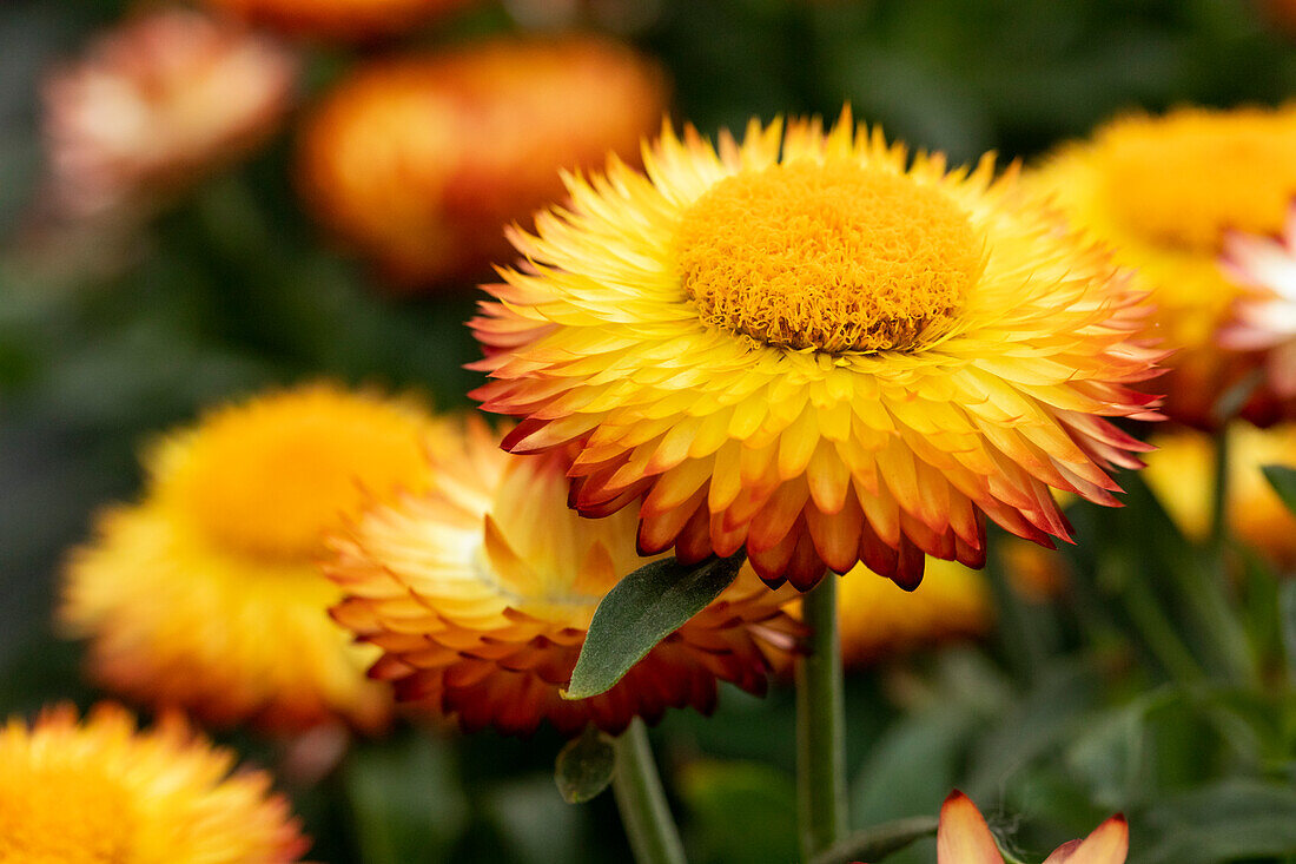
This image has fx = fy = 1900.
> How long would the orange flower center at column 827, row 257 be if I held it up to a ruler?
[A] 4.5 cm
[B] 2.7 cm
[B] 2.7 cm
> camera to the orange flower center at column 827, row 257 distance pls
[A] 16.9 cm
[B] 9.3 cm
[A] 16.9 cm
